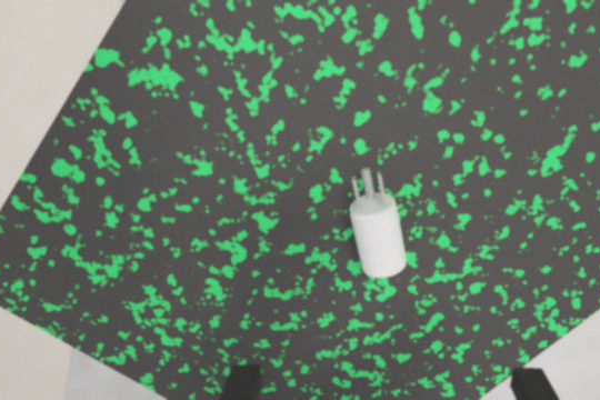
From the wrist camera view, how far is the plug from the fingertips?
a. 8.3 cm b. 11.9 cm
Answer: a. 8.3 cm
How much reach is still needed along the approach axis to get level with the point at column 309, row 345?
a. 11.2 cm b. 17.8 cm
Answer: a. 11.2 cm
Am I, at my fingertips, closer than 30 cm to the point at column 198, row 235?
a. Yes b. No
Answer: a. Yes
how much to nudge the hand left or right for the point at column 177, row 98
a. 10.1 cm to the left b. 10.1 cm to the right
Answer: a. 10.1 cm to the left
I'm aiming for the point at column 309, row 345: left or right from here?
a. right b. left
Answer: b. left
